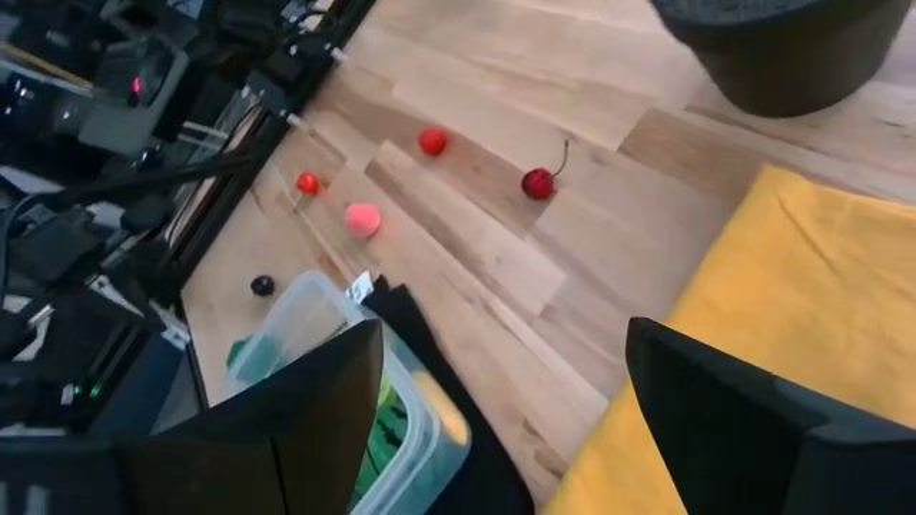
Laterally, the cherry at [540, 182] lies away from the gripper tips by 4.1 cm right.
In the pointing direction, the distance still to close between the jaws and the cherry at [540, 182] is 23.7 cm.
